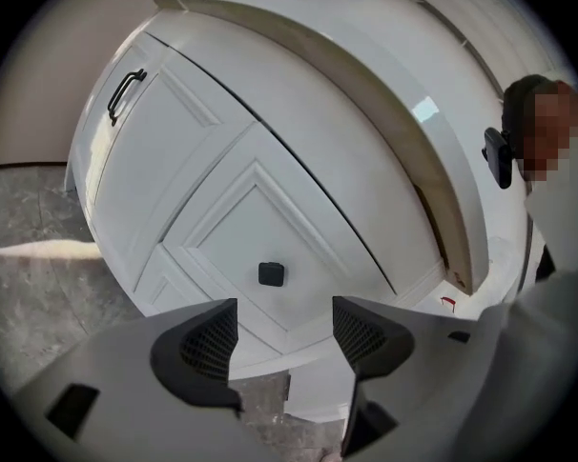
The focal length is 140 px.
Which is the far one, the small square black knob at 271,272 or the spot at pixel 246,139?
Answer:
small square black knob at 271,272
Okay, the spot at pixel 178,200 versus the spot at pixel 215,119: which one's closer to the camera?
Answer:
spot at pixel 215,119
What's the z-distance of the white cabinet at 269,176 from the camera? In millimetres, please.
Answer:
159
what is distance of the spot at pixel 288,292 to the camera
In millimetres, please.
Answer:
199
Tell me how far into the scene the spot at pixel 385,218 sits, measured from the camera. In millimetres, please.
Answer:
162
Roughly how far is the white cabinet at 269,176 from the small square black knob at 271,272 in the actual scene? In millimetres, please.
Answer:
120
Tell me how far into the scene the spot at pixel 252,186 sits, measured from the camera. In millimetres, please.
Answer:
164
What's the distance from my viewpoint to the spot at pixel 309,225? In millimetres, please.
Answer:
169
